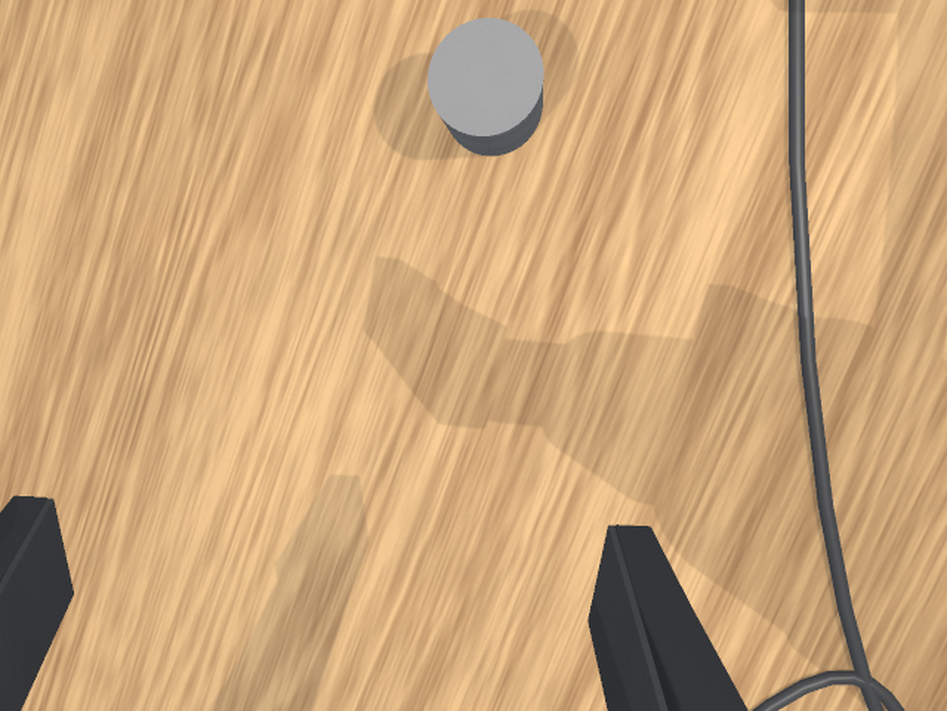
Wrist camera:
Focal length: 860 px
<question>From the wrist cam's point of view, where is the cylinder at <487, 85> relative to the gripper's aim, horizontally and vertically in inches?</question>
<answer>1.3 inches to the right, 1.9 inches up.</answer>
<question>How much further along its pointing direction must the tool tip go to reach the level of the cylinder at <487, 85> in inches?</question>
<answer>5.2 inches.</answer>
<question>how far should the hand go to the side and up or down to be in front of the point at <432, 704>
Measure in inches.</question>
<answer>1.0 inches to the right, 6.1 inches down.</answer>
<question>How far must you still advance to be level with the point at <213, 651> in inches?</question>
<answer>4.2 inches.</answer>
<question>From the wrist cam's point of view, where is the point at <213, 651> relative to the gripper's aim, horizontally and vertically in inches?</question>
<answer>2.2 inches to the left, 5.9 inches down.</answer>
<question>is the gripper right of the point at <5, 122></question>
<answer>Yes.</answer>
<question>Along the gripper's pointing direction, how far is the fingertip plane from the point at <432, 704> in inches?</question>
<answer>3.6 inches.</answer>
